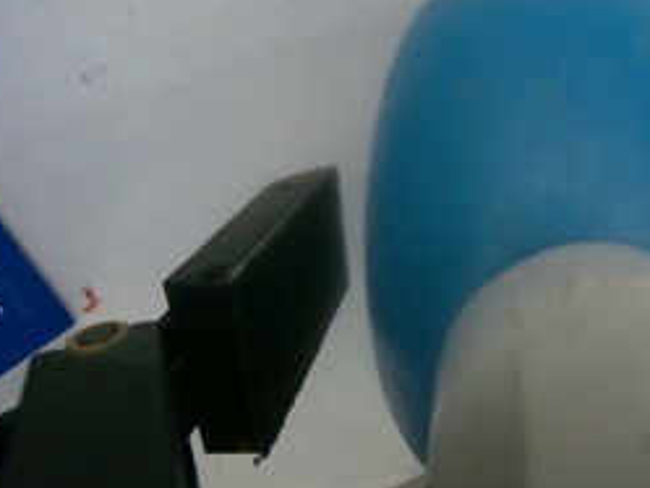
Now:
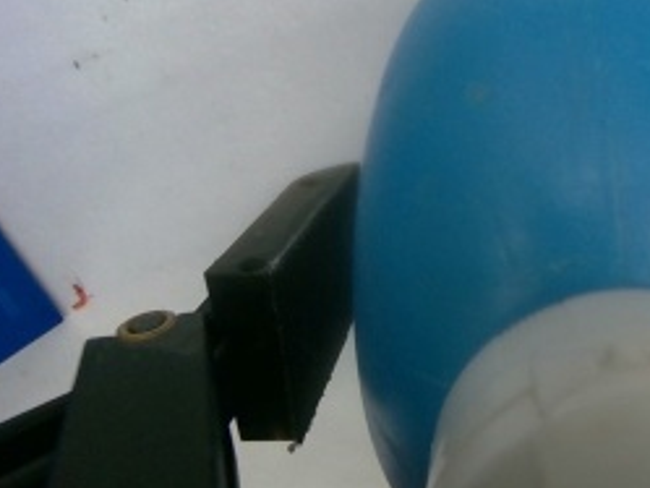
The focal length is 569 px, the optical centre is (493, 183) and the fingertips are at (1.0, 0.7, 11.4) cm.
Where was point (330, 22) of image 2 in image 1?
[327, 33]
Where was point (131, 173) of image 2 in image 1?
[139, 181]
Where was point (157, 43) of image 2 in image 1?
[163, 56]
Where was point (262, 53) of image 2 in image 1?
[262, 63]
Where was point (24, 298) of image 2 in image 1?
[38, 303]
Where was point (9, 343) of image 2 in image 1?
[25, 345]
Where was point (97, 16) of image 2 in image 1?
[105, 32]
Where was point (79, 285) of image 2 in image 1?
[89, 290]
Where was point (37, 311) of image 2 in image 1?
[50, 315]
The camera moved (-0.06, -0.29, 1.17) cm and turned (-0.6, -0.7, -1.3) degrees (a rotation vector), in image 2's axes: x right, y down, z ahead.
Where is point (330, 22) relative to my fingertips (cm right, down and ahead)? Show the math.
Same point in image 1: (327, 33)
Lens distortion: small
Corrected for the turn = (327, 33) rotated by (0.6, 0.7, 1.3) degrees = (338, 23)
Parallax in x = 338 - 330 = 8 px, too small to triangulate
Estimated depth ~ 20.6 cm
Right of the camera = (x - centre x) * depth / focal length = (330 - 493) * 20.6 / 569 = -5.9 cm
Down from the camera = (y - centre y) * depth / focal length = (22 - 183) * 20.6 / 569 = -5.8 cm
From the fingertips = (right, down, depth) - fingertips = (-5.9, -5.8, 20.6) - (1.0, 0.7, 11.4) = (-6.9, -6.5, 9.2) cm
Is that point where the fingertips would close? no
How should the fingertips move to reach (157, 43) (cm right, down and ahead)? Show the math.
Same point in image 1: (163, 56)
Lens distortion: small
Corrected for the turn = (163, 56) rotated by (0.6, 0.7, 1.3) degrees = (174, 43)
Parallax in x = 174 - 157 = 17 px
Pixels from centre = 174 - 493 = -319 px
Depth = (focal length * move right - pixels from centre * move ahead) / parallax = (569 * (-0.06) - (-319) * 1.17) / 17 = (-34.14 - (-373.23)) / 17 = 339.09 / 17 = 19.9 cm
Right of the camera ~ -11.9 cm
Down from the camera ~ -5.0 cm
From the fingertips = (right, down, depth) - fingertips = (-11.9, -5.0, 19.9) - (1.0, 0.7, 11.4) = (-12.9, -5.7, 8.5) cm
Is that point where the fingertips would close? no
